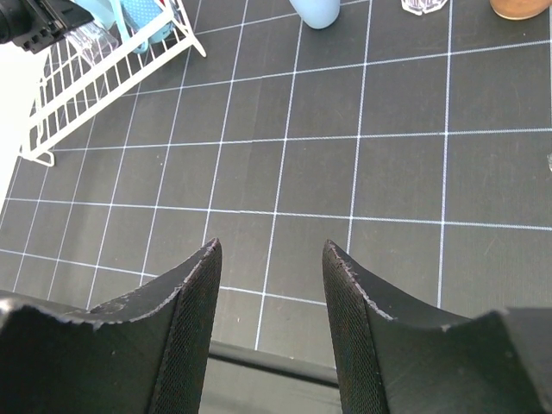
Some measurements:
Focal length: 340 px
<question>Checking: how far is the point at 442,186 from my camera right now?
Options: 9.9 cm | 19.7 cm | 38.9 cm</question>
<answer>38.9 cm</answer>
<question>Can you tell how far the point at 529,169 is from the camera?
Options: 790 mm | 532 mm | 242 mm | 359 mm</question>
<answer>359 mm</answer>
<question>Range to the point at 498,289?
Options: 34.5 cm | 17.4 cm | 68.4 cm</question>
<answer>34.5 cm</answer>
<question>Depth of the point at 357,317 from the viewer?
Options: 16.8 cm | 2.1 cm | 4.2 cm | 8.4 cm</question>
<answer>8.4 cm</answer>
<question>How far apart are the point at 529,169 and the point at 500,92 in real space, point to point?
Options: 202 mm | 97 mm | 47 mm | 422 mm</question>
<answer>97 mm</answer>
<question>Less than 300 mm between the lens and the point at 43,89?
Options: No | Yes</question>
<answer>No</answer>
